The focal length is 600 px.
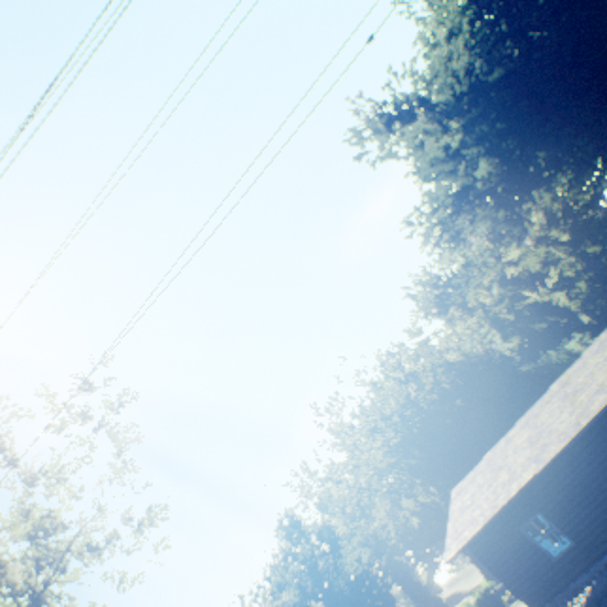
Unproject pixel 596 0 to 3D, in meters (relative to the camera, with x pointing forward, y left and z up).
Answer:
(41.64, -17.17, 17.60)

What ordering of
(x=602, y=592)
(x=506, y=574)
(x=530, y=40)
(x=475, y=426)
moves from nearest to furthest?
1. (x=602, y=592)
2. (x=506, y=574)
3. (x=530, y=40)
4. (x=475, y=426)

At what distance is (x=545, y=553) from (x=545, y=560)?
291 millimetres

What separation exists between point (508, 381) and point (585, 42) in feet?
75.7

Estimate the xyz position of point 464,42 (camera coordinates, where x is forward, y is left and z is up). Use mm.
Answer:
(46090, -10623, 17364)

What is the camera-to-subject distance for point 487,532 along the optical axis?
2358 centimetres

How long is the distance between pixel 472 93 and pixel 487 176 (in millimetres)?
5597

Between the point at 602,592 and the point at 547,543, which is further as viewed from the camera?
the point at 547,543

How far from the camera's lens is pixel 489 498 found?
78.6 ft

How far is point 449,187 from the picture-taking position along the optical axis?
4886cm

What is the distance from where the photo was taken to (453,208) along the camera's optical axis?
160 feet

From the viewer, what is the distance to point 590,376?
24197mm

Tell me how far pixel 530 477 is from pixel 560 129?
97.1 ft

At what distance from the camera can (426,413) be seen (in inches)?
1902

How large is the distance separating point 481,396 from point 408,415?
7.01 m

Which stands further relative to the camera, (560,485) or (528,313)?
(528,313)

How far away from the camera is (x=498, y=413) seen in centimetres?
5271

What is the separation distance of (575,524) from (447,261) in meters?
45.5

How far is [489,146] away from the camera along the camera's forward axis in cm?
4455

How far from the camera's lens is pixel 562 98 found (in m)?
44.5

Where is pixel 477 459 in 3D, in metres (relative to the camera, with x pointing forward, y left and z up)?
(51.79, -14.48, -13.57)

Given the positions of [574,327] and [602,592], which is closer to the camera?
[602,592]

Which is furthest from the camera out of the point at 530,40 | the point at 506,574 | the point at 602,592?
the point at 530,40
